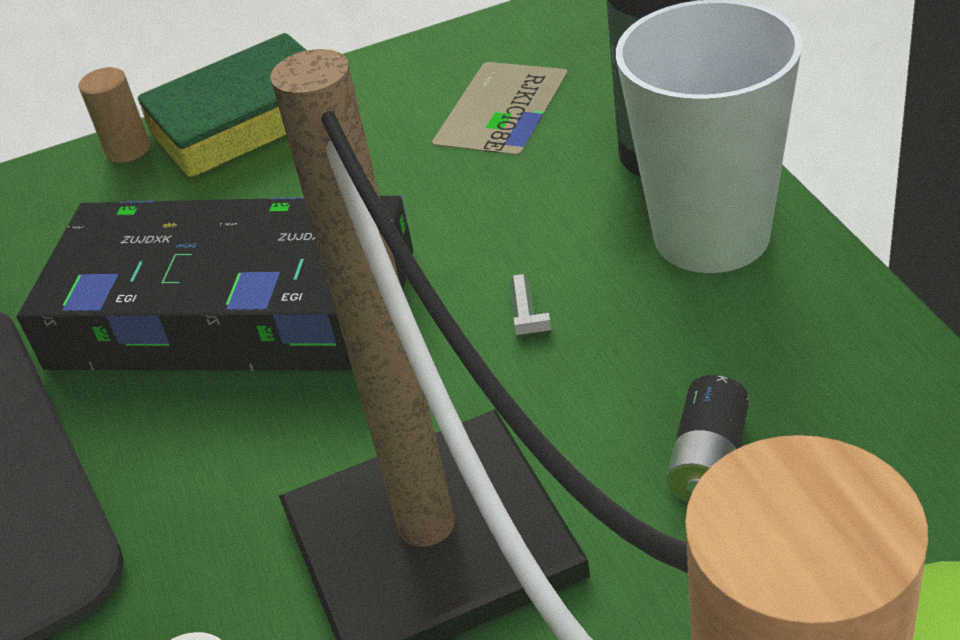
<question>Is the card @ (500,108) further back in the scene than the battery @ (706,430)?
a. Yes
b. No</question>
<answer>a</answer>
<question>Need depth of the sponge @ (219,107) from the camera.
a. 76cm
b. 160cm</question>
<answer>a</answer>
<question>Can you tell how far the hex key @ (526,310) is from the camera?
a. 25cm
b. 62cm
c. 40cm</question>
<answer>b</answer>
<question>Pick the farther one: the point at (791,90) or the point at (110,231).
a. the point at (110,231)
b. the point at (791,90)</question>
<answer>a</answer>
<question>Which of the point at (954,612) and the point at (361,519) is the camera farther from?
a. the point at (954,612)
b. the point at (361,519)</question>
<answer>b</answer>
